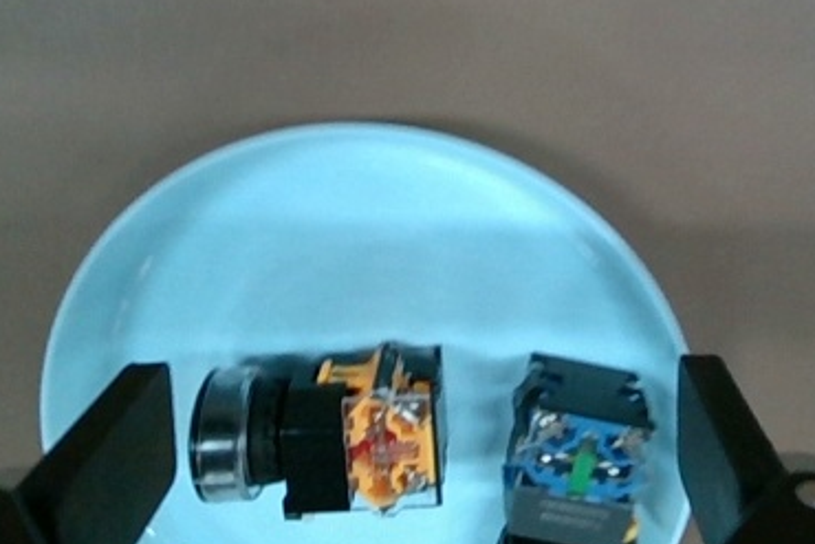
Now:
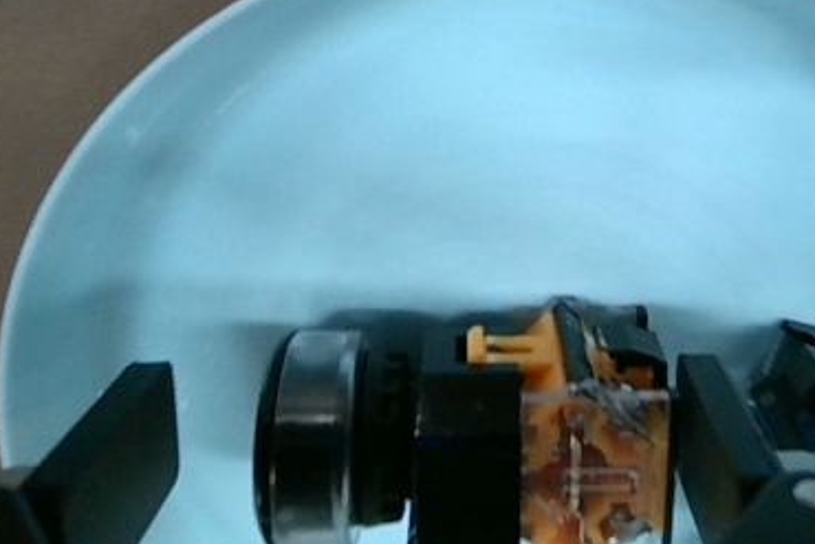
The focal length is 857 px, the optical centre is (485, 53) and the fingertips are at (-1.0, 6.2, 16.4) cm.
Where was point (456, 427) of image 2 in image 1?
[305, 421]
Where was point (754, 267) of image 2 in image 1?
[512, 322]
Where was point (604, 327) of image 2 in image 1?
[409, 359]
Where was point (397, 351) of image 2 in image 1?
[277, 376]
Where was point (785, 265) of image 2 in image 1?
[530, 320]
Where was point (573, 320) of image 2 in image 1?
[391, 355]
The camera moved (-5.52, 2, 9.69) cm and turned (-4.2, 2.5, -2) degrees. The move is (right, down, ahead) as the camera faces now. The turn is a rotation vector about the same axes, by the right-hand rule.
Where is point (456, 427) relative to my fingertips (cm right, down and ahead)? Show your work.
In image 1: (305, 421)
Lens distortion: small
Corrected for the turn = (305, 421) rotated by (4.2, -2.5, 2) degrees = (260, 345)
Parallax in x = 260 − 456 = -196 px
Pixels from centre = 260 − 485 = -225 px
Depth = (focal length × move right − pixels from centre × move ahead) ÷ parallax = (857 × (-5.52) − (-225) × 9.69) ÷ (-196) = (-4730.64 − (-2180.25)) ÷ (-196) = -2550.39 ÷ (-196) = 13.0 cm
Right of the camera = (x − centre x) × depth ÷ focal length = (456 − 485) × 13.0 ÷ 857 = -0.4 cm
Down from the camera = (y − centre y) × depth ÷ focal length = (427 − 53) × 13.0 ÷ 857 = 5.7 cm
From the fingertips = (right, down, depth) − fingertips = (-0.4, 5.7, 13.0) − (-1.0, 6.2, 16.4) = (0.6, -0.5, -3.4) cm
Between the fingers? maybe
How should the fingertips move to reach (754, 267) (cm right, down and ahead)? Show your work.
In image 1: (512, 322)
Lens distortion: small
Corrected for the turn = (512, 322) rotated by (4.2, -2.5, 2) degrees = (466, 254)
Parallax in x = 466 − 754 = -288 px
Pixels from centre = 466 − 485 = -19 px
Depth = (focal length × move right − pixels from centre × move ahead) ÷ parallax = (857 × (-5.52) − (-19) × 9.69) ÷ (-288) = (-4730.64 − (-184.11)) ÷ (-288) = -4546.53 ÷ (-288) = 15.8 cm
Right of the camera = (x − centre x) × depth ÷ focal length = (754 − 485) × 15.8 ÷ 857 = 5.0 cm
Down from the camera = (y − centre y) × depth ÷ focal length = (267 − 53) × 15.8 ÷ 857 = 3.9 cm
From the fingertips = (right, down, depth) − fingertips = (5.0, 3.9, 15.8) − (-1.0, 6.2, 16.4) = (6.0, -2.3, -0.6) cm
Between the fingers? no
